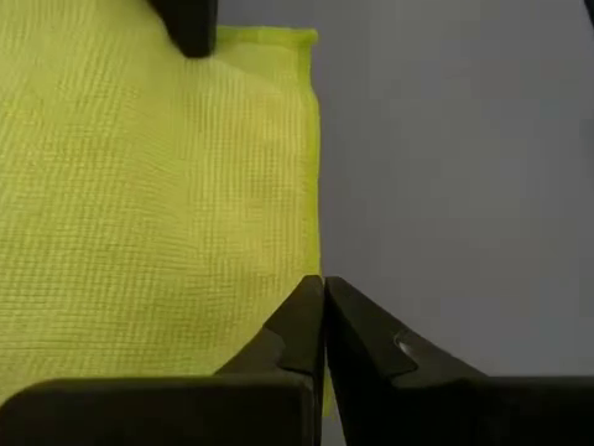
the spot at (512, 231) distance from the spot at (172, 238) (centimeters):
16.8
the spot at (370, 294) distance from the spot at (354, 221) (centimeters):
2.9
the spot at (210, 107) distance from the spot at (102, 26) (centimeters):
4.3
